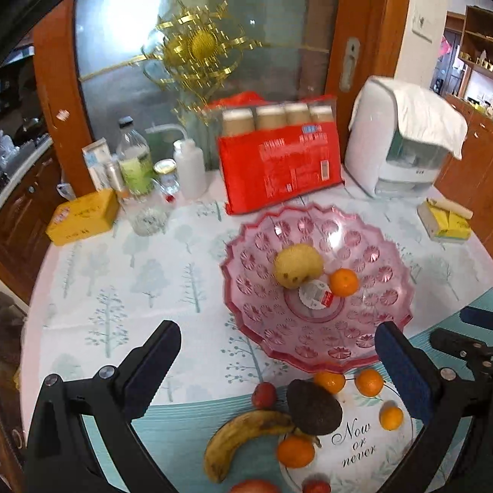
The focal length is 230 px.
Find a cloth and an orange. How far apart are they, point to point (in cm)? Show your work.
Cloth: pixel (425, 117), depth ≈ 34.8 cm
Orange: pixel (344, 281), depth ≈ 33.8 cm
Gap across the image ≈ 39.2 cm
Depth gap = 34.8 − 33.8 = 1.0 cm
Total distance = √(gap across the image² + depth gap²) = √(39.2² + 1.0²) = 39.2 cm
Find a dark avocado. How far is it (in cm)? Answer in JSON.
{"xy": [313, 408], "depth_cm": 21.5}
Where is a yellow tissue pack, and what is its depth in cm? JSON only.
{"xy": [445, 226], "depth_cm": 43.6}
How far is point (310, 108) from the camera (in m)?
0.419
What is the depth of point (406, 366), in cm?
7.4
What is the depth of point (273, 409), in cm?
24.8
